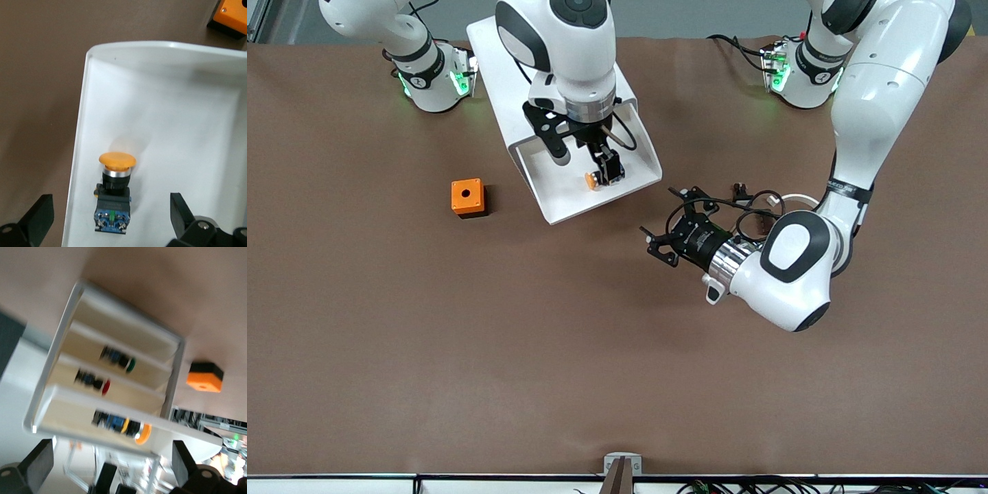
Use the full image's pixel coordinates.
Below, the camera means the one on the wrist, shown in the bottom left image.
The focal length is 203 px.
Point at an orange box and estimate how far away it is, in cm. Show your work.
Location: (205, 378)
Endpoints: (188, 373), (222, 379)
Size in the image = √((222 − 188)² + (379 − 373)²) = 35 px
Physical size ≈ 10.1 cm
Depth = focal length × physical size / size in the image = 203 × 10.1 / 35 = 58.6 cm
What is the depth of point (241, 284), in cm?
28.5
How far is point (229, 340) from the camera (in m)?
0.433
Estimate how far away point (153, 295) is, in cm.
37.2
